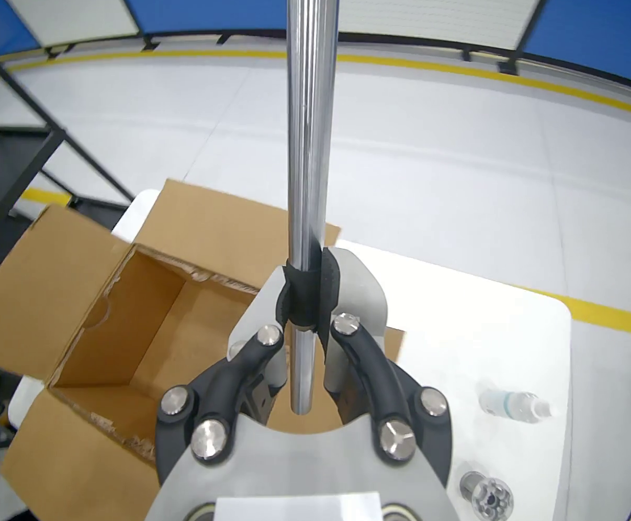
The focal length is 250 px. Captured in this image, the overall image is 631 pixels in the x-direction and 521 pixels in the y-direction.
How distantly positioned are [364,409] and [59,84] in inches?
137.15

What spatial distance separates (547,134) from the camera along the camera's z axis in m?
1.422

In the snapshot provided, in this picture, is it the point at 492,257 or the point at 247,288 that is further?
the point at 492,257

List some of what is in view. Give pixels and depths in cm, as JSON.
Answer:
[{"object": "upright steel rod", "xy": [307, 137], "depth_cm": 8.9}]

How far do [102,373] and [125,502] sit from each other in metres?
0.216

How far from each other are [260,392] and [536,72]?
260.0 centimetres

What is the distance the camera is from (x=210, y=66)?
1934 mm

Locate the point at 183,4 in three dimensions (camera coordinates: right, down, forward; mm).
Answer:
(-1073, -2067, 1842)

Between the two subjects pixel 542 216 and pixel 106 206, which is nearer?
pixel 106 206

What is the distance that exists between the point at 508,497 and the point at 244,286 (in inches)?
17.73

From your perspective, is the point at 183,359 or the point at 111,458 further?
the point at 183,359

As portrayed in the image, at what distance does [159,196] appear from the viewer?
0.411 meters

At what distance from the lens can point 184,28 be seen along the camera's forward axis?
79.92 inches

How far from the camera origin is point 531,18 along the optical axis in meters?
1.351

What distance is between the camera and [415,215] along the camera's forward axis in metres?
1.262

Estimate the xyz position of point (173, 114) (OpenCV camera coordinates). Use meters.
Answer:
(-1.007, -1.013, 1.715)

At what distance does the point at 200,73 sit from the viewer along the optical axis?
6.247ft

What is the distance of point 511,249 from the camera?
1.159 metres
